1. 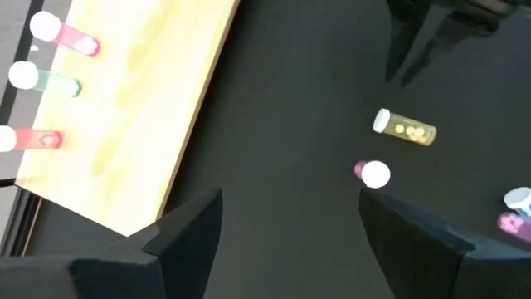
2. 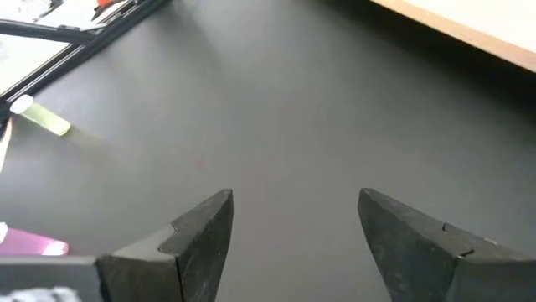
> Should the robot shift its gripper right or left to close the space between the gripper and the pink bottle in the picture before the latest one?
left
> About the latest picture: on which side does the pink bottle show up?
left
